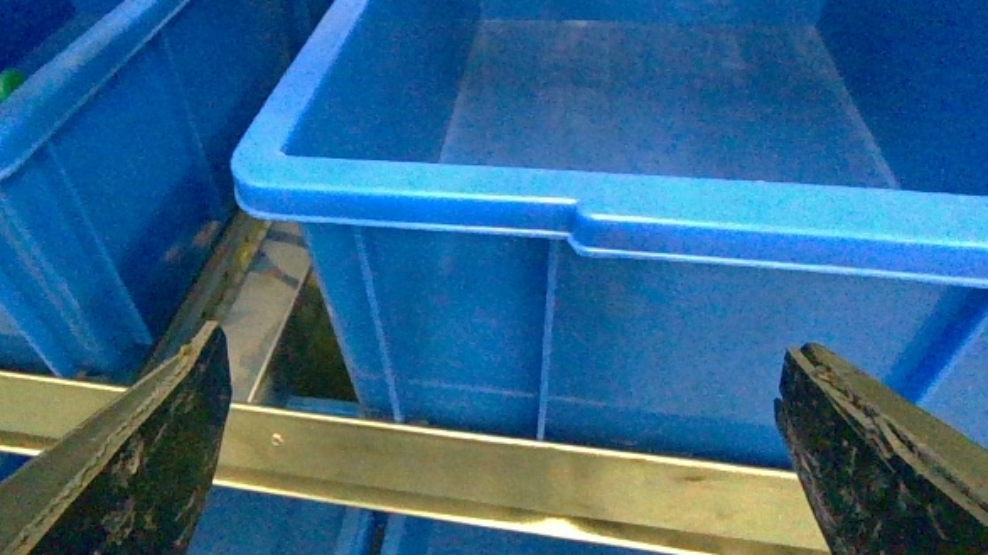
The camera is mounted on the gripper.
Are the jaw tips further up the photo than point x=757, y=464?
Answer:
yes
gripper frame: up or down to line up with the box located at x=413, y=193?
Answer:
down
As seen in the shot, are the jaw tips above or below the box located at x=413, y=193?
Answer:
below
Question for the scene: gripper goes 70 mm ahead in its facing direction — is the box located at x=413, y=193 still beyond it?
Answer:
yes
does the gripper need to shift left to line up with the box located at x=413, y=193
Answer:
yes
